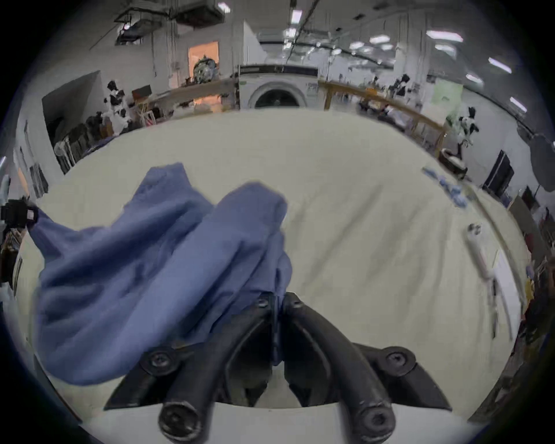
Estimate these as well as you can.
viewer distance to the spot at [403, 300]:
132 millimeters
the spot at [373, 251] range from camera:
174 millimeters
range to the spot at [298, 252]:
176 millimeters
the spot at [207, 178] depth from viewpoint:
261 millimeters
